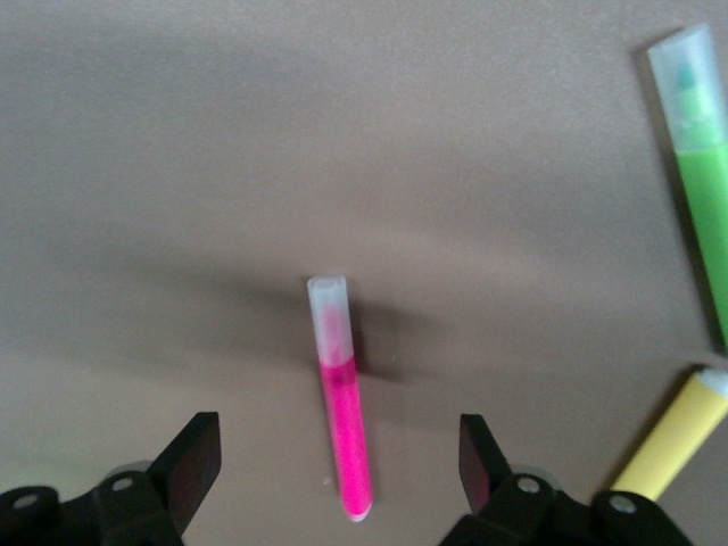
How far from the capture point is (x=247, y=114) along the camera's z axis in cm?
15.7

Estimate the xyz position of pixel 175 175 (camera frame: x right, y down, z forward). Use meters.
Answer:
(-0.074, -0.039, 0.169)

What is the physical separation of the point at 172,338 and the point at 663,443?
22.0 centimetres

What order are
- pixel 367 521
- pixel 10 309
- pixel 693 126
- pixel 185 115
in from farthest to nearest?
1. pixel 367 521
2. pixel 10 309
3. pixel 185 115
4. pixel 693 126

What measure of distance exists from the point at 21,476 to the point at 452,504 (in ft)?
0.800

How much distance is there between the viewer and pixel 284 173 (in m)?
0.165

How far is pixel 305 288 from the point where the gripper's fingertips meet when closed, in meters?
0.063

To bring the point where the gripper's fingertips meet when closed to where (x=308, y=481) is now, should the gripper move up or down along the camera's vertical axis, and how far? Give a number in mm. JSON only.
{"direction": "down", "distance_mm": 45}

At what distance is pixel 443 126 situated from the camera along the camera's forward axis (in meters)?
0.153

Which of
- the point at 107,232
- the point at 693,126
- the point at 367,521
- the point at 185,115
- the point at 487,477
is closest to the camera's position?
the point at 487,477

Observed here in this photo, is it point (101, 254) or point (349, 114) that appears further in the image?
point (101, 254)

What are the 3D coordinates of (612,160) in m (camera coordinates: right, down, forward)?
(0.085, -0.040, 0.151)

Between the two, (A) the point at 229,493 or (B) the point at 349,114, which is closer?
(B) the point at 349,114

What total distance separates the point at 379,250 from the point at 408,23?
79 millimetres

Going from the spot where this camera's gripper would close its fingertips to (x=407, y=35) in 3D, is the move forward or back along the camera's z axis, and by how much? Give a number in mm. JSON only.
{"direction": "back", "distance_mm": 22}

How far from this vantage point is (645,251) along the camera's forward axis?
0.163 m

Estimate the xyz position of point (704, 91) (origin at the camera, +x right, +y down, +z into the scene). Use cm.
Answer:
(10.4, -5.8, 13.5)

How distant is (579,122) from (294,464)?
0.659ft

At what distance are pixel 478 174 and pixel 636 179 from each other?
55 millimetres

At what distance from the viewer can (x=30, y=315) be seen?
20.3cm

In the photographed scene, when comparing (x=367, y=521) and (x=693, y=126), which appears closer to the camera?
(x=693, y=126)

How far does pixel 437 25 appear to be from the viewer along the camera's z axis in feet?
0.460

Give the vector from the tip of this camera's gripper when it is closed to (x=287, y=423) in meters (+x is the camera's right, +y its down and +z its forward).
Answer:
(-0.029, 0.009, 0.051)

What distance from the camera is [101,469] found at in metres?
0.243

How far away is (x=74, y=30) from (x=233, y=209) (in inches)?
3.13

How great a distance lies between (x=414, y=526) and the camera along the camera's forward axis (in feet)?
0.778

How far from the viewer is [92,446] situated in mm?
236
